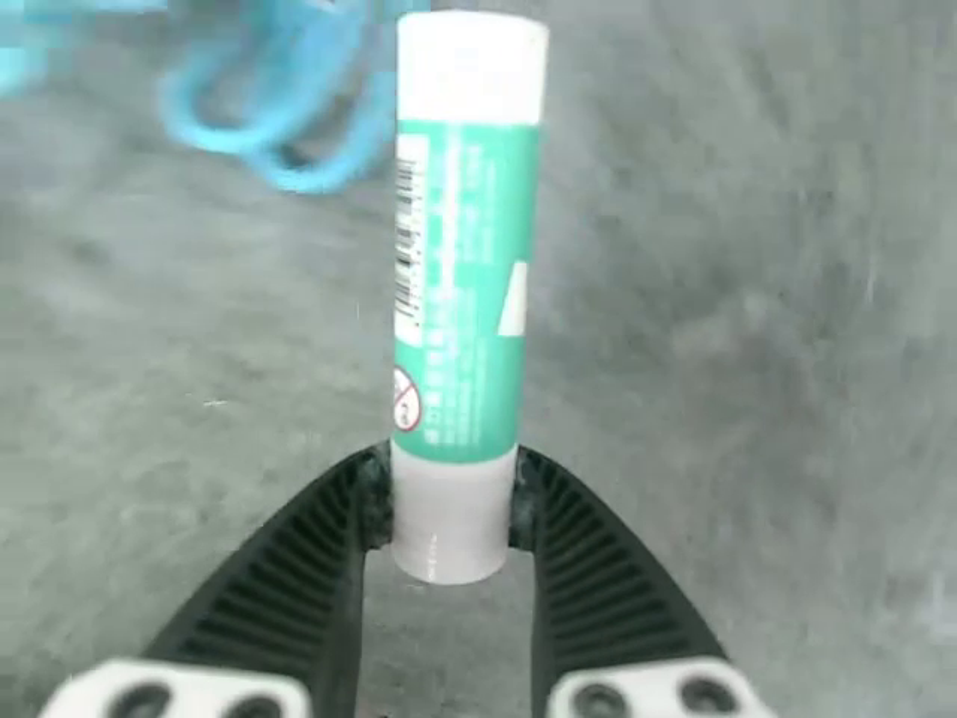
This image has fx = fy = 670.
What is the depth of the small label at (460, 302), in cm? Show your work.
True size: about 5.3 cm
Edges: (454, 461), (468, 127)
Size in pixels = sqrt((468 - 454)^2 + (461 - 127)^2) = 334 px
Depth = focal length * true size / size in pixels = 670 * 5.3 / 334 = 10.6 cm
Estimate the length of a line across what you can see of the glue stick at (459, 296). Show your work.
True size: about 2.1 cm
Edges: (396, 296), (525, 298)
Size in pixels = sqrt((525 - 396)^2 + (298 - 296)^2) = 129 px
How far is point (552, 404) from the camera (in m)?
0.208
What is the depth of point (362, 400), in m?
0.203
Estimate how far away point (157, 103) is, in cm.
18.2
